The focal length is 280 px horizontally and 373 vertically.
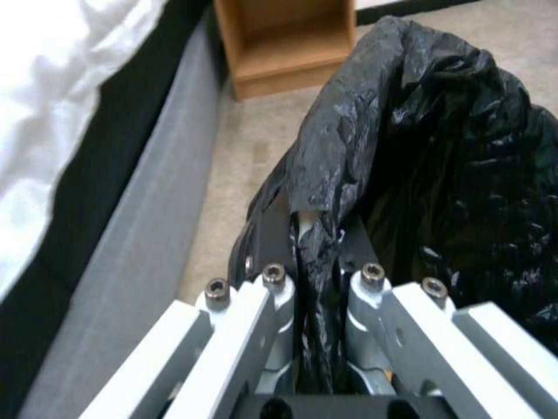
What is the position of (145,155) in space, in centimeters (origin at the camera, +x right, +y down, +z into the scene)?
(-26.3, -7.9, 55.9)

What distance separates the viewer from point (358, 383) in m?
0.096

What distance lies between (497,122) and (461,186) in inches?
1.19

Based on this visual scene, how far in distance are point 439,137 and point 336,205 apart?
0.086 m

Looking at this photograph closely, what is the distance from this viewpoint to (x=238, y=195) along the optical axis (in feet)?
2.402

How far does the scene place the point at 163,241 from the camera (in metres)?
0.549

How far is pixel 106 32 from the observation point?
387 mm

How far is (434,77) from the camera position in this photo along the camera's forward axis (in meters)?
0.135

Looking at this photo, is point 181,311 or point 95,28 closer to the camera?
point 181,311

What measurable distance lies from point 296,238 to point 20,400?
15.43 inches

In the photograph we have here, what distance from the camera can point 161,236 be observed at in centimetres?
54.4

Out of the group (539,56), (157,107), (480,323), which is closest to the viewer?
(480,323)

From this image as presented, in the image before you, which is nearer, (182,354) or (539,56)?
(182,354)

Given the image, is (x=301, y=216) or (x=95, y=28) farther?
(x=95, y=28)

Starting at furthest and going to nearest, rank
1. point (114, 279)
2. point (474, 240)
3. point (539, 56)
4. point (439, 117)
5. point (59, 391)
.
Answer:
point (539, 56), point (114, 279), point (59, 391), point (474, 240), point (439, 117)

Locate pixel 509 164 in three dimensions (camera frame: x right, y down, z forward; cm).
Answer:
(12.6, -1.8, 15.4)

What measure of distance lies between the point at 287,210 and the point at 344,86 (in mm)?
49

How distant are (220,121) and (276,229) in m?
0.875

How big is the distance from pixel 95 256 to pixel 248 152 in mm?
473

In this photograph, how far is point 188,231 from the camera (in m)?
0.647

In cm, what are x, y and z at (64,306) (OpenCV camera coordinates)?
(-28.5, 9.8, 37.4)

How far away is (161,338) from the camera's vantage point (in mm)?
74

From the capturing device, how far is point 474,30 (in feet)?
3.181
